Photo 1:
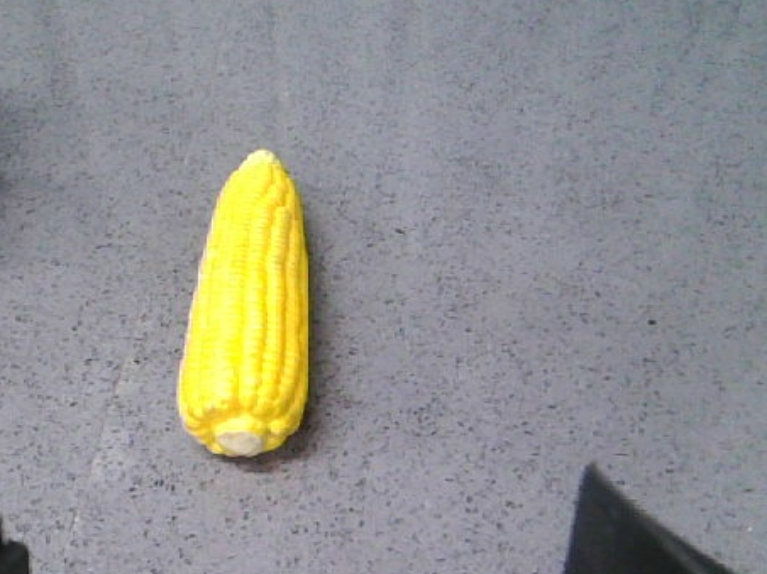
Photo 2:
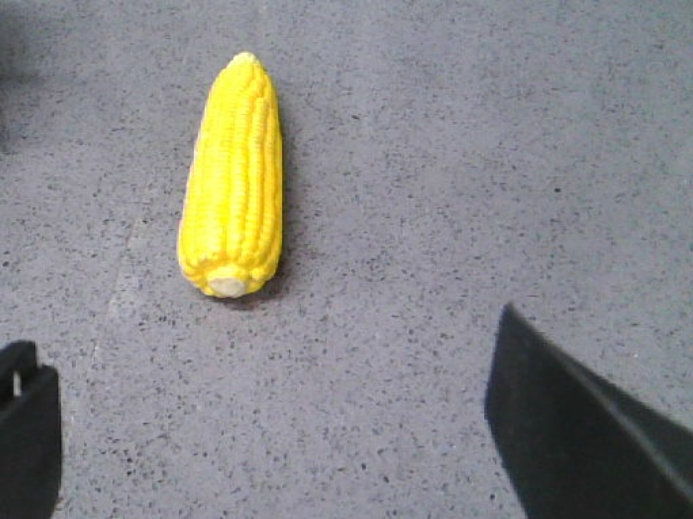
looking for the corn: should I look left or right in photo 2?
Left.

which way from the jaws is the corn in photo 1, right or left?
Left.

